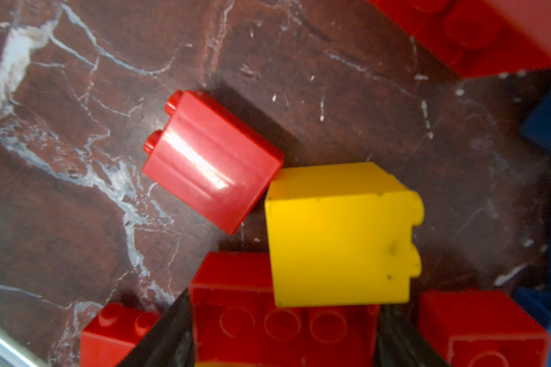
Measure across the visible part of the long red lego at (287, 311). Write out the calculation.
Real span ≈ 6.3 cm
Edges: (191, 303), (377, 319)
Span in pixels = √((377 − 191)² + (319 − 303)²) = 187 px
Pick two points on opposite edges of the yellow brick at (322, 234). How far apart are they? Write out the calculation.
Real span ≈ 3.9 cm
Edges: (268, 237), (411, 231)
Span in pixels = √((411 − 268)² + (237 − 231)²) = 143 px
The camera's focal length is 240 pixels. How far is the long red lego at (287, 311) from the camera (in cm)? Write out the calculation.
Depth = focal length × real span ÷ span in pixels = 240 × 6.3 ÷ 187 = 8.1 cm
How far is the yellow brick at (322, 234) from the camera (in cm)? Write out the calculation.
Depth = focal length × real span ÷ span in pixels = 240 × 3.9 ÷ 143 = 6.5 cm
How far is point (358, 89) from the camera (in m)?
0.086
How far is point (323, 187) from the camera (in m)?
0.070
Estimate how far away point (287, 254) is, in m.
0.067
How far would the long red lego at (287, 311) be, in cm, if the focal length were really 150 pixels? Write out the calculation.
Depth = focal length × real span ÷ span in pixels = 150 × 6.3 ÷ 187 = 5.1 cm
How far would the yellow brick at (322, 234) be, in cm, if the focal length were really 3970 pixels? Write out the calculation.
Depth = focal length × real span ÷ span in pixels = 3970 × 3.9 ÷ 143 = 108.3 cm
